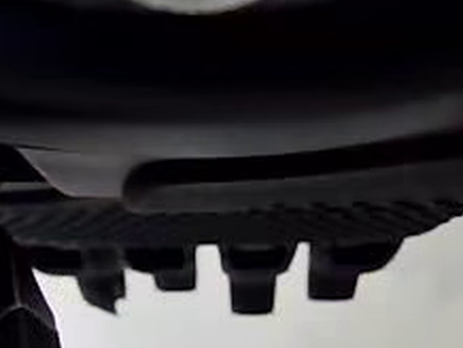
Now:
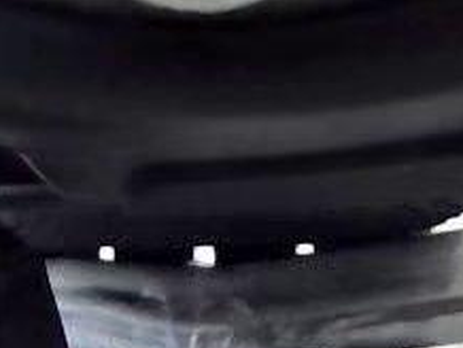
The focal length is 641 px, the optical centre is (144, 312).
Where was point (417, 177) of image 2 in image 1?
on the gripper
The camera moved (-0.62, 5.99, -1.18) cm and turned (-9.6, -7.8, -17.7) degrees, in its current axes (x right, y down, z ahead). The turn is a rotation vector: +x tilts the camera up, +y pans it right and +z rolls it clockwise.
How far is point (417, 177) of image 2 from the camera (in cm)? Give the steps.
In image 1: it moves with the camera, so can't triangulate
Estimated depth ~ 6.2 cm
